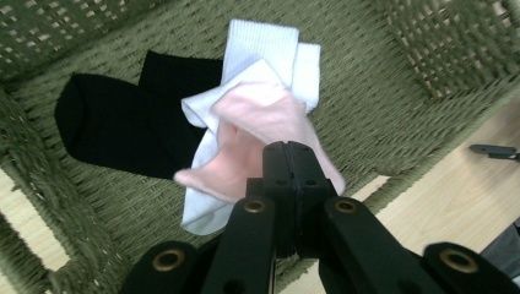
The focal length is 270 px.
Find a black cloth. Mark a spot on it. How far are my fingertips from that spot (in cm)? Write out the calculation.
Where the fingertips would meet: at (282, 164), depth: about 11.4 cm
Black cloth: at (126, 131), depth: about 24.3 cm
Forward = object depth - fingertip depth = 24.3 - 11.4 = 12.9 cm
Right of the fingertips: about -13.2 cm
Down from the fingertips: about -2.2 cm
Distance = sqrt(forward^2 + right^2 + down^2) = sqrt(12.9^2 + (-13.2)^2 + (-2.2)^2) = 18.6 cm
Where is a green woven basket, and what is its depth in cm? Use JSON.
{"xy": [421, 56], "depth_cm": 29.8}
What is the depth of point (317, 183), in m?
0.082
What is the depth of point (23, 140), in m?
0.210
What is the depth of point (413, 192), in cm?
31.8
